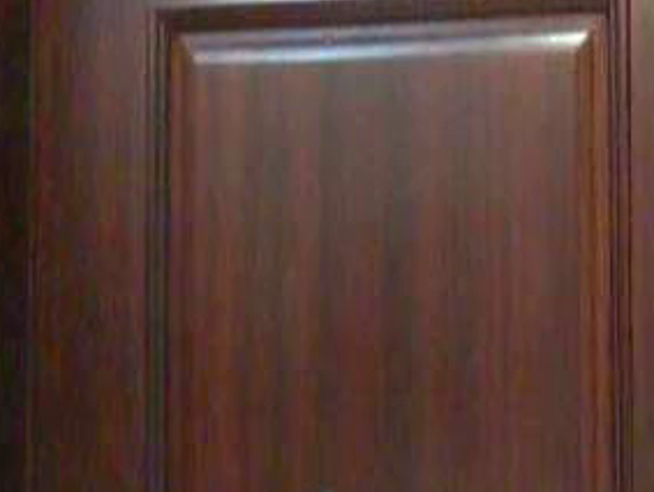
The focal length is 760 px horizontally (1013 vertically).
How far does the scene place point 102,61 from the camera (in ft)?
2.541

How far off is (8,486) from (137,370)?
0.441ft

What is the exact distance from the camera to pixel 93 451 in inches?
29.94

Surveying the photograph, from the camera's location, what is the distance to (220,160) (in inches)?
29.11

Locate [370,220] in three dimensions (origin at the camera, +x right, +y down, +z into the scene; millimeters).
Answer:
(43, -18, 697)

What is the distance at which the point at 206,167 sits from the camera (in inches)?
29.25

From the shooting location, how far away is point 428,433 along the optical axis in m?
0.675

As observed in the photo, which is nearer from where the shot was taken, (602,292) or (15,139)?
(602,292)

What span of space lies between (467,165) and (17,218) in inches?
16.58

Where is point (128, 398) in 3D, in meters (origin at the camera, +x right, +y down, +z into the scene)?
(-0.180, 0.108, 0.754)

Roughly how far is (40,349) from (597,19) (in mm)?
569

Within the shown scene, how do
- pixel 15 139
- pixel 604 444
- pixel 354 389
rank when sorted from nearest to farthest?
pixel 604 444
pixel 354 389
pixel 15 139

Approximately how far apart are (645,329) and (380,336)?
239 mm

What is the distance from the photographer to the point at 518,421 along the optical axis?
65.1 cm

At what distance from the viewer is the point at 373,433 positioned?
69.0cm

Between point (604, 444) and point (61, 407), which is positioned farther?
point (61, 407)

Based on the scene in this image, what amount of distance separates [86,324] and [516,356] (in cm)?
40.6

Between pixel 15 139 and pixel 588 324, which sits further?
pixel 15 139

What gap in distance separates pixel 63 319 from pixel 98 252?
5.8 centimetres

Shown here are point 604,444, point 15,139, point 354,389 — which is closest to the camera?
point 604,444

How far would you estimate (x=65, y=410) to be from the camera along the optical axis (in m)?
0.768

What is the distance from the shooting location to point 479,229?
0.668m

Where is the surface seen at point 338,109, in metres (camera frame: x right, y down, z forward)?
(0.014, -0.095, 0.710)
